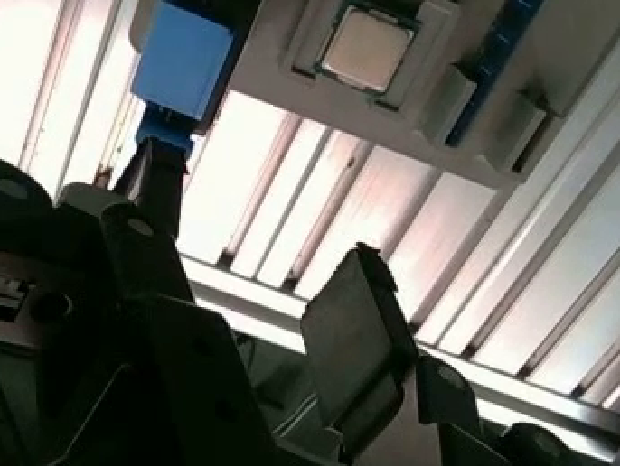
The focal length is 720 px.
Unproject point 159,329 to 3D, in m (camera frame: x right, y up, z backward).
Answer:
(-0.019, -0.012, -0.087)

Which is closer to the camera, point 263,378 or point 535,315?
point 535,315

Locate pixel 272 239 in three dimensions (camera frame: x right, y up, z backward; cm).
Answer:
(-2.2, -0.4, -40.3)

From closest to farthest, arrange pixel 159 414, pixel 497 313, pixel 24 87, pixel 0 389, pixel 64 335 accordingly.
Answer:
pixel 159 414
pixel 64 335
pixel 24 87
pixel 497 313
pixel 0 389

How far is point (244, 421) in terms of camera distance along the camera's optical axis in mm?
79

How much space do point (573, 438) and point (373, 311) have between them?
406mm

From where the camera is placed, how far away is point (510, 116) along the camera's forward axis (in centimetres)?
36.5

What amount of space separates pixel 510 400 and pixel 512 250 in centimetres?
11.3

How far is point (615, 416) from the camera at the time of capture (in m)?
0.48

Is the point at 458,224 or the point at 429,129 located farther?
the point at 458,224

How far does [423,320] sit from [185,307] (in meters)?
0.36

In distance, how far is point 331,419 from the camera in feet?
0.42

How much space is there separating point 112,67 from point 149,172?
8.23 inches

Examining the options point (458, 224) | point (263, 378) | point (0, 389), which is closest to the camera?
point (458, 224)

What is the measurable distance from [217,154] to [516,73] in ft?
0.49

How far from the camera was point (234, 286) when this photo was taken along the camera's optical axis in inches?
16.30

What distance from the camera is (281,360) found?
58.45 inches

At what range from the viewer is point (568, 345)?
1.486 feet

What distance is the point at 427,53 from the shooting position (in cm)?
34.2

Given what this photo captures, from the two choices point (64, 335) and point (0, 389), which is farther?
point (0, 389)

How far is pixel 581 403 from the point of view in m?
0.47

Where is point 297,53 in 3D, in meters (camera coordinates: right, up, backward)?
(-0.007, 0.082, -0.337)

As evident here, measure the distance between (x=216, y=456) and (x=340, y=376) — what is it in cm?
6.3
